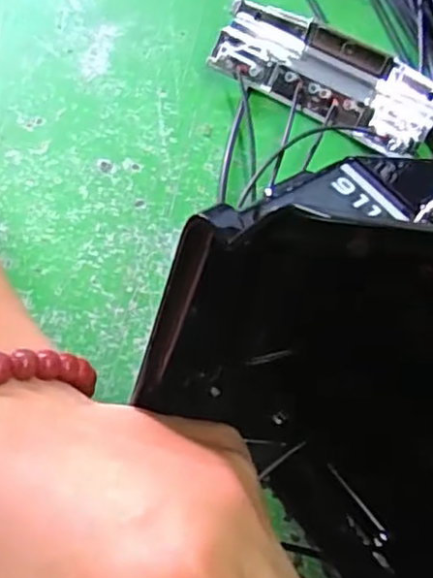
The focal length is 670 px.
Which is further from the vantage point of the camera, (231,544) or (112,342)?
(112,342)

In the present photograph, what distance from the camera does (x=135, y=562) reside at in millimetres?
136

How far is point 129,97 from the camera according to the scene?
28.8 centimetres

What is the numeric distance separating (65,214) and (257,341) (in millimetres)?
102

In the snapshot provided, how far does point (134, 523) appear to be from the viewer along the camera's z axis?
141 millimetres

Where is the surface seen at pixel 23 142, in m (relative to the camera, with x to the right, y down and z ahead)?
(-0.082, -0.063, 0.282)

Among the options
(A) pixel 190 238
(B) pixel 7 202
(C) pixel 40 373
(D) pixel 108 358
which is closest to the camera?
(A) pixel 190 238

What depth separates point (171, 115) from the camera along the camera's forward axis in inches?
11.17

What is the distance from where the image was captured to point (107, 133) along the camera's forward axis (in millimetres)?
281

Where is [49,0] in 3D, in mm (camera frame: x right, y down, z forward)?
(-80, -139, 315)

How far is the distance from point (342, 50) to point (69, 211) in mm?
133

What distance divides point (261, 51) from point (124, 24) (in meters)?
0.07

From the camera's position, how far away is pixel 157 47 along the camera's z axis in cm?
30.2

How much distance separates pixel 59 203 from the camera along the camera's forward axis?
0.27 metres

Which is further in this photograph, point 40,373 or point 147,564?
point 40,373

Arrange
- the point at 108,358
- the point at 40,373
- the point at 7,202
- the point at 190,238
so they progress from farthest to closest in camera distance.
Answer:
the point at 7,202 → the point at 108,358 → the point at 40,373 → the point at 190,238

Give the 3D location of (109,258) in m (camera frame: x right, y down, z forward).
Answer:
(-0.041, -0.012, 0.257)

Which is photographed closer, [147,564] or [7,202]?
[147,564]

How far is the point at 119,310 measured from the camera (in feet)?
0.81

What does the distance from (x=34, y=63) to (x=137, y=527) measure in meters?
0.23

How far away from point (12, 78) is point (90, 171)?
64mm

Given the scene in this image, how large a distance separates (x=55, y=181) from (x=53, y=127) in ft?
0.09

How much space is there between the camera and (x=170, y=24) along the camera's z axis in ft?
1.00
